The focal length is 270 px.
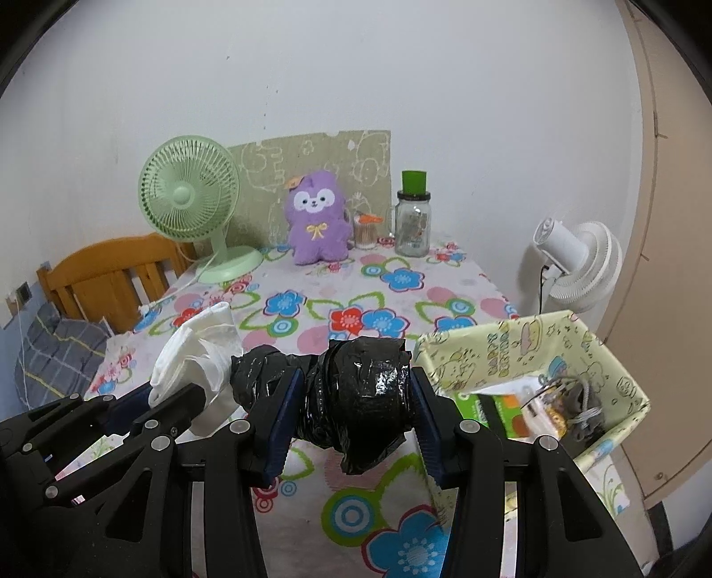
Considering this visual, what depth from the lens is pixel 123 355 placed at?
34.6cm

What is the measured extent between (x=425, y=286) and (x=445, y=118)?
1.469 ft

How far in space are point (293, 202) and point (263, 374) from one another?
521 mm

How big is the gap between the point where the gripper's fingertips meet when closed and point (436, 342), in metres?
0.12

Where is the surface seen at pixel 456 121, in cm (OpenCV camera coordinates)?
(25.8, -46.2, 54.2)

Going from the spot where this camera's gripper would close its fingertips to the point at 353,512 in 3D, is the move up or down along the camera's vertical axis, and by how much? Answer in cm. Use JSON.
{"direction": "down", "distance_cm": 14.0}

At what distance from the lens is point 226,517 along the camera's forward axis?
0.04 metres

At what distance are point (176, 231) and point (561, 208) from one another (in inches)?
41.72

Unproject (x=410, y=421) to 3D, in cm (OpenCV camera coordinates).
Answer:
(2.1, 4.3, 9.3)

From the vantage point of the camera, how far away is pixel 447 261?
57.0 cm

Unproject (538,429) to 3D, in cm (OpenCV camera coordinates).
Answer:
(16.8, 11.4, 18.8)

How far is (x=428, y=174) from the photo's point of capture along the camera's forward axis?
624mm

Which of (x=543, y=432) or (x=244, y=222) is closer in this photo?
(x=543, y=432)

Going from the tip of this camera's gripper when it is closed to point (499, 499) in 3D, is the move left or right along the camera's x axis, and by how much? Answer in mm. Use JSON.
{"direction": "right", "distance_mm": 33}

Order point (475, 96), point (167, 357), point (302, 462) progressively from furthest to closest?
point (475, 96)
point (302, 462)
point (167, 357)

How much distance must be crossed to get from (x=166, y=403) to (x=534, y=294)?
1.05 metres

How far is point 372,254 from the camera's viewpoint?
24.01 inches

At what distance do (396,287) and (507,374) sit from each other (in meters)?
0.27

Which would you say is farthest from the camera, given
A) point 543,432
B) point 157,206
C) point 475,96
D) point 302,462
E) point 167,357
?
point 475,96

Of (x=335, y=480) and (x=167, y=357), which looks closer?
(x=167, y=357)

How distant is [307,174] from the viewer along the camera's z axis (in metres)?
0.61

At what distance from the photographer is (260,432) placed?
7.4cm

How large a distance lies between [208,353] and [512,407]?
250mm

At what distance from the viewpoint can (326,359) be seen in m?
0.10

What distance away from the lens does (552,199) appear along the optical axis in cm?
64.6

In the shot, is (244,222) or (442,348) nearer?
(442,348)

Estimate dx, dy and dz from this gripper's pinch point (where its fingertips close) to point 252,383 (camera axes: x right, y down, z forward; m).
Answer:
(-0.053, 0.004, 0.000)
